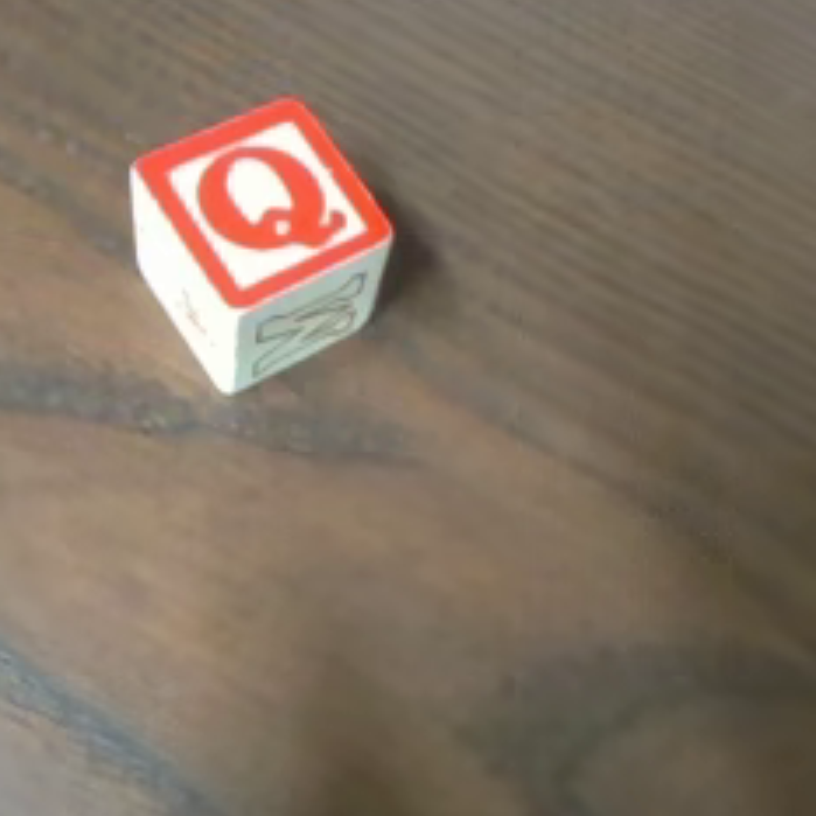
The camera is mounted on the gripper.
> What does the block at 260,229 measure across? Report lengths in inches. Just the number.
1.5
